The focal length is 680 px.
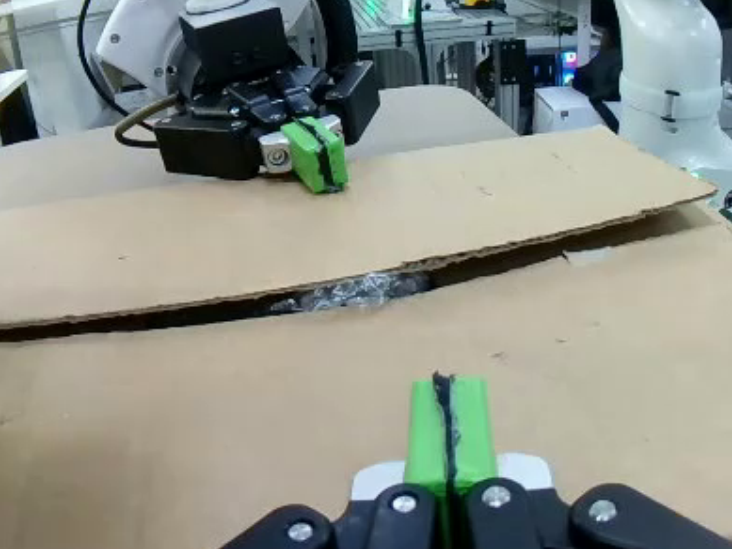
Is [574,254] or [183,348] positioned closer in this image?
[183,348]

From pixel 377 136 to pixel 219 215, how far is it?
40.1cm

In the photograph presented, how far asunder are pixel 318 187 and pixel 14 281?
5.37 inches

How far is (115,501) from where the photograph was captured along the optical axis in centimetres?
15.1

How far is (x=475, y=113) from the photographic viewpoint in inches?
27.72

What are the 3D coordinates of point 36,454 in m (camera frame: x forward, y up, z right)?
(0.173, -0.052, -0.093)

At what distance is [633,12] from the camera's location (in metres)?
0.626

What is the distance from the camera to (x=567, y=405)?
6.88 inches

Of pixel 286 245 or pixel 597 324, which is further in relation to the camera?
pixel 286 245

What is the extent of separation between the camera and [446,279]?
24.2cm

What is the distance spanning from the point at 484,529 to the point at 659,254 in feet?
0.551

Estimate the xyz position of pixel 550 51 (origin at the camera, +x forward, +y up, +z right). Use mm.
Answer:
(2625, 912, 756)

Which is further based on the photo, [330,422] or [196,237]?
[196,237]

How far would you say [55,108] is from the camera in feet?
11.485

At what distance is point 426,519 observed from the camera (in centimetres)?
10.3

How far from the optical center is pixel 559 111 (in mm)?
1995

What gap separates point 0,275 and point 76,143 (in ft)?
1.762
